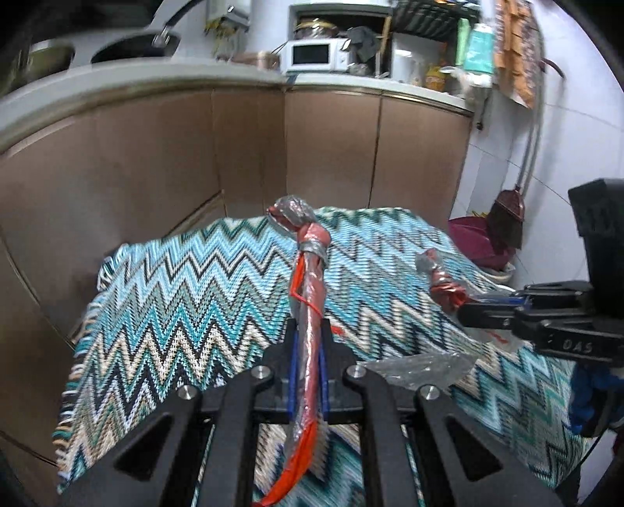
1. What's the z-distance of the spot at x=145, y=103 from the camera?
29.4 cm
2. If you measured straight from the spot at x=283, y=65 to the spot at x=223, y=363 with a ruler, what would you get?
177.6 cm
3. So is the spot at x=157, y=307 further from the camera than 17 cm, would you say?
yes
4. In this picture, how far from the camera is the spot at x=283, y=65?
122.6 cm
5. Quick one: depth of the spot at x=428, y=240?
38.5 cm
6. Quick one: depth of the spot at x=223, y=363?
20.8 cm
